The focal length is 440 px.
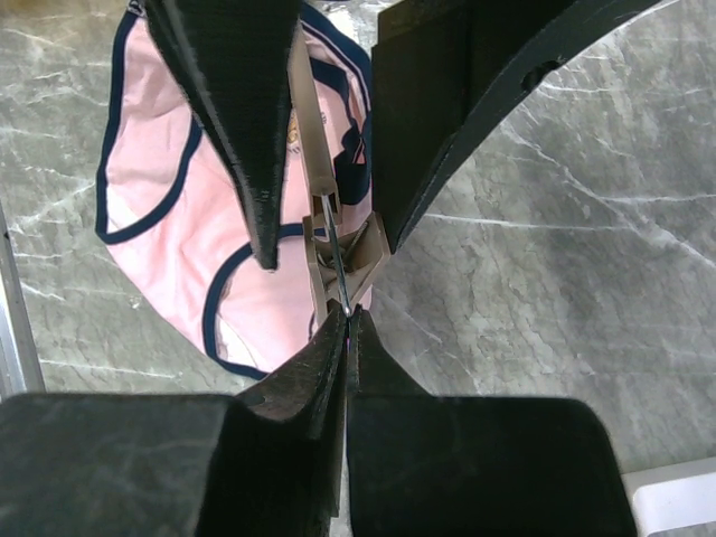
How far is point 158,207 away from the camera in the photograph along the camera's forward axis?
0.969 feet

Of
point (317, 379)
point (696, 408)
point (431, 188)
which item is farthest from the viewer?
point (696, 408)

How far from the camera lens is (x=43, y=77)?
30.7cm

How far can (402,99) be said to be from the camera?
12.8cm

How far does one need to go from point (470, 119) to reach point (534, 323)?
224 mm

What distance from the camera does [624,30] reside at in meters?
0.309

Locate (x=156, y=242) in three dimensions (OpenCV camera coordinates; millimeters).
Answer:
(-141, -16, 294)

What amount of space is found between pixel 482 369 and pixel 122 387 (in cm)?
24.2

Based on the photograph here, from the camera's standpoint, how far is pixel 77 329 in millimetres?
295

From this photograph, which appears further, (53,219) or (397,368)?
(53,219)

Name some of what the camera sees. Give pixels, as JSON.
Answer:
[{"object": "hanger", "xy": [317, 168]}]

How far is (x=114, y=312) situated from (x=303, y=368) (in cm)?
25.6

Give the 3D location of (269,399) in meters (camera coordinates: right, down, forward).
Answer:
(-0.017, 0.023, 0.075)

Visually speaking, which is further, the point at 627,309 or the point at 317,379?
the point at 627,309

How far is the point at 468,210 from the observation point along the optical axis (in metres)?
0.300

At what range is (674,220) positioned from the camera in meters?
0.300

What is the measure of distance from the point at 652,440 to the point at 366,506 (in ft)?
1.116

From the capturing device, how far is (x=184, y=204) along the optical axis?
0.969ft
